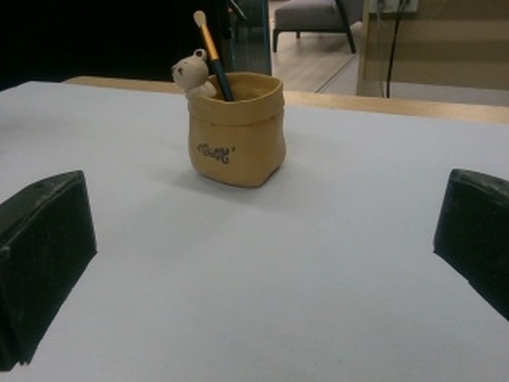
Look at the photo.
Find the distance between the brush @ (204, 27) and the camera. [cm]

30.5 cm

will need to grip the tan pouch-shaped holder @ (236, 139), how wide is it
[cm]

7.6 cm

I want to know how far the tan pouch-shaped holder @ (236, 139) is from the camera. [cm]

26.7 cm

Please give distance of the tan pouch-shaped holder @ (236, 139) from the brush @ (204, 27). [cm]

11.5 cm

